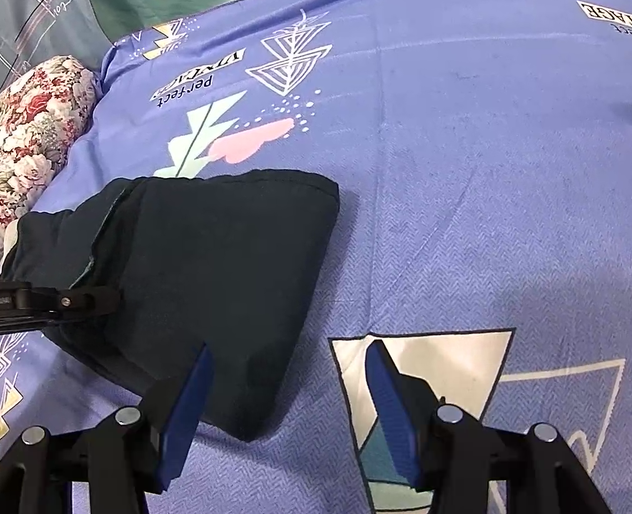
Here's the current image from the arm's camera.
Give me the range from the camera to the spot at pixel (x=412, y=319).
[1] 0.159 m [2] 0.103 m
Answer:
1
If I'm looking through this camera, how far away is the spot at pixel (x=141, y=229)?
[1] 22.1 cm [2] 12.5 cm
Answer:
1
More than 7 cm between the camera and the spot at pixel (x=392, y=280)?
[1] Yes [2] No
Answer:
1
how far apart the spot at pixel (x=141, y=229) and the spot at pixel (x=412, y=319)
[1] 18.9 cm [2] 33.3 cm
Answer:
1
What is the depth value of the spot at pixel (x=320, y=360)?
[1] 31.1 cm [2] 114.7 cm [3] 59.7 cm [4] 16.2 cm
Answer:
4
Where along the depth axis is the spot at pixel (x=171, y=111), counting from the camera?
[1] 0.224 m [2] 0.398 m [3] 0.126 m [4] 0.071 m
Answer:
2
